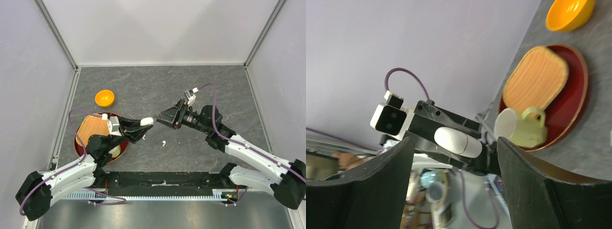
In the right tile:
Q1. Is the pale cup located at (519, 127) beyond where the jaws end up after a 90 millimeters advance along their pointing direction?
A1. Yep.

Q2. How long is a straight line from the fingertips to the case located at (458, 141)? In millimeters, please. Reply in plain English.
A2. Straight-line range from the fingertips to the case located at (458, 141): 35 millimeters.

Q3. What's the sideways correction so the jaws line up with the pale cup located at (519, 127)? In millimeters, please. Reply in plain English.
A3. The arm's lateral step to align the jaws with the pale cup located at (519, 127) is 135 millimeters to the right.

